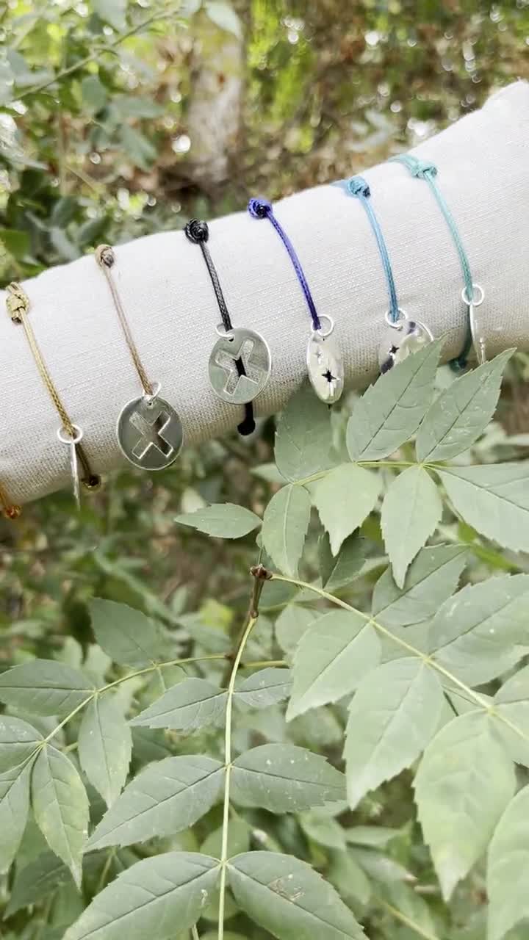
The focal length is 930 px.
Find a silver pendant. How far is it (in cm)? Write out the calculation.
Pixel: (325, 364)
Edges: (320, 317), (330, 405)
Span in the image = sqrt((330 - 320)^2 + (405 - 317)^2) = 89 px
Actual span ≈ 2.1 cm
Distance from the camera = focal length * actual span / span in the image = 930 * 2.1 / 89 = 21.9 cm
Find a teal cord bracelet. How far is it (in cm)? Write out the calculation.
Pixel: (471, 287)
Edges: (424, 161), (482, 362)
Span in the image = sqrt((482 - 424)^2 + (362 - 161)^2) = 209 px
Actual span ≈ 5.2 cm
Distance from the camera = focal length * actual span / span in the image = 930 * 5.2 / 209 = 23.1 cm
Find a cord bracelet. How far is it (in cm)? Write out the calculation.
Pixel: (148, 410)
Edges: (103, 244), (159, 468)
Span in the image = sqrt((159 - 103)^2 + (468 - 244)^2) = 231 px
Actual span ≈ 5.5 cm
Distance from the camera = focal length * actual span / span in the image = 930 * 5.5 / 231 = 22.1 cm
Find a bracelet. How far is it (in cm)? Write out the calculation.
Pixel: (67, 425)
Edges: (12, 284), (89, 489)
Span in the image = sqrt((89 - 12)^2 + (489 - 284)^2) = 219 px
Actual span ≈ 5.2 cm
Distance from the camera = focal length * actual span / span in the image = 930 * 5.2 / 219 = 22.1 cm
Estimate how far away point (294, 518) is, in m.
0.200
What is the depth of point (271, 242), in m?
0.226
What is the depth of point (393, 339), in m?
0.227
